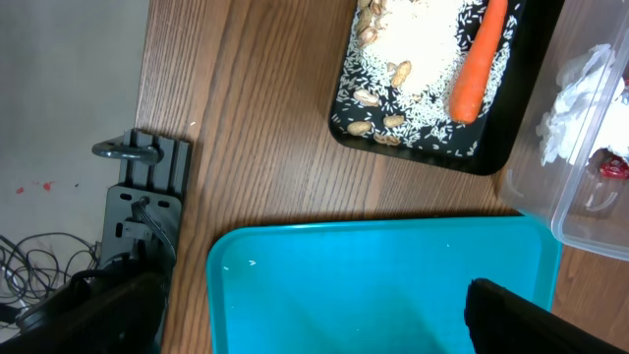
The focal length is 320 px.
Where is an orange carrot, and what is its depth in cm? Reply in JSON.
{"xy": [468, 92], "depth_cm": 31.0}
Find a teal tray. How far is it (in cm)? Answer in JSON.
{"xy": [339, 286], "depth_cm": 37.6}
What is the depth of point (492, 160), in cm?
33.8
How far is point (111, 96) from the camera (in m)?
1.047
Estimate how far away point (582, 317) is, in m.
0.425
